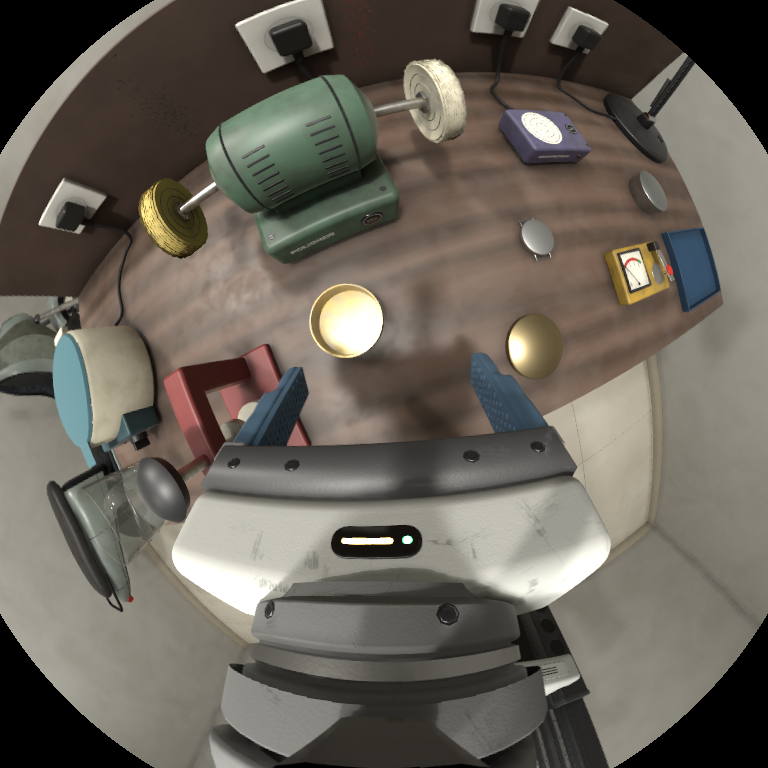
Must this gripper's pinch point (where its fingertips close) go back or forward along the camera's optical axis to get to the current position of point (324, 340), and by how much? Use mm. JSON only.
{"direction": "forward", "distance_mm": 100}

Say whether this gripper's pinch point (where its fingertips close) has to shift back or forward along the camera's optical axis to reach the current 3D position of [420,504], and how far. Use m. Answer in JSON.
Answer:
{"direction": "back", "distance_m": 0.106}

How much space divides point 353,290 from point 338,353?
64 millimetres

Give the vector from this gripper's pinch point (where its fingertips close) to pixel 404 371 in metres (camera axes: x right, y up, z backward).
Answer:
(0.018, 0.006, -0.103)

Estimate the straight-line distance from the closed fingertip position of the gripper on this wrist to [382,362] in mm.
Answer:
104

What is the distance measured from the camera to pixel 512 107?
19.9 cm

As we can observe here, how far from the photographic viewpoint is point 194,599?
144.3cm

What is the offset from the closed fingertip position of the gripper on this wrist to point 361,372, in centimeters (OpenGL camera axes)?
(-2.4, 0.5, -10.5)

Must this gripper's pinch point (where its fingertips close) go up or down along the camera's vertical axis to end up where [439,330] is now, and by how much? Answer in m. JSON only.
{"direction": "up", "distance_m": 0.046}

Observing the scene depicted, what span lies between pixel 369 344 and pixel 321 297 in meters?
0.07

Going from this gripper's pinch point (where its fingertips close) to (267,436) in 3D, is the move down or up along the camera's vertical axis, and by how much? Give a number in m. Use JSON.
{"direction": "down", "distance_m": 0.029}

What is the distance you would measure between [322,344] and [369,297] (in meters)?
0.07

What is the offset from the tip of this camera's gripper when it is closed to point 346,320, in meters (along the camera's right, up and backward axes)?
(-0.039, 0.056, -0.096)

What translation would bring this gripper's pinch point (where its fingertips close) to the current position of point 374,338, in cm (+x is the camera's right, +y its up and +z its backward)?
(-1.1, 3.8, -9.8)

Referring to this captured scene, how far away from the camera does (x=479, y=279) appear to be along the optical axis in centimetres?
24.8

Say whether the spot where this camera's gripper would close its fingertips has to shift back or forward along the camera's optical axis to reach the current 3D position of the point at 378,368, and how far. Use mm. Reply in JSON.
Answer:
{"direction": "forward", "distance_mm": 104}

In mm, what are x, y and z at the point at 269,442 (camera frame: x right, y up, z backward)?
(-50, -26, -110)

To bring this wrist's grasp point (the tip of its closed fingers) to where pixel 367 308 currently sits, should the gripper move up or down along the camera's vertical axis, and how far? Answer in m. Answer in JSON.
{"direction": "up", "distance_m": 0.068}

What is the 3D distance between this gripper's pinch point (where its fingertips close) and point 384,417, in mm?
119

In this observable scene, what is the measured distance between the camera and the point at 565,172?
0.21m
